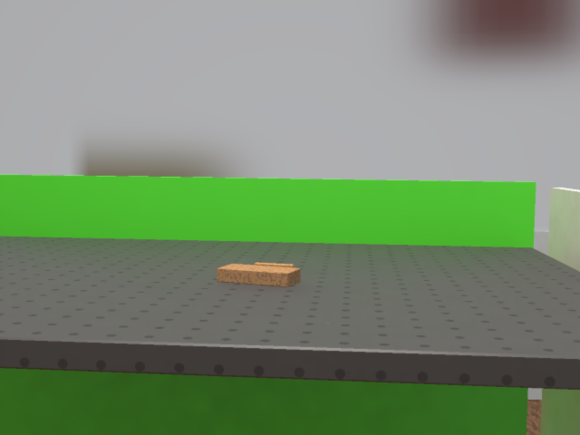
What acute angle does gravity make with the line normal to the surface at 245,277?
around 90 deg
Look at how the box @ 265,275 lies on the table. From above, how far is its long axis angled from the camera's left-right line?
around 21 deg
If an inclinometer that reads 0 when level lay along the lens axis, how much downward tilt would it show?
around 5 deg
